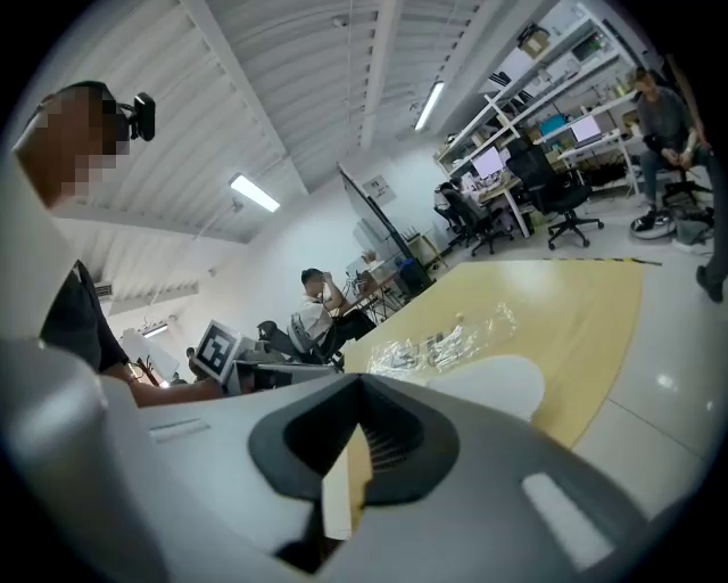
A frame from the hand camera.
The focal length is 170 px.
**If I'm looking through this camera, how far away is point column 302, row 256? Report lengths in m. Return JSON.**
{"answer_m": 3.314}

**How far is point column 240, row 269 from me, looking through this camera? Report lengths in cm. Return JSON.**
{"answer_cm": 326.2}

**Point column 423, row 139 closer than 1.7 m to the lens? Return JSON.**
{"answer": false}

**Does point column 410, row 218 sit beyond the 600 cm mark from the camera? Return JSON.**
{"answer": false}

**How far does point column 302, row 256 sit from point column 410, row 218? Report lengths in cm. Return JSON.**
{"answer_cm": 229.7}

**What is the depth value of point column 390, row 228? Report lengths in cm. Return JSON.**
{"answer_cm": 139.4}

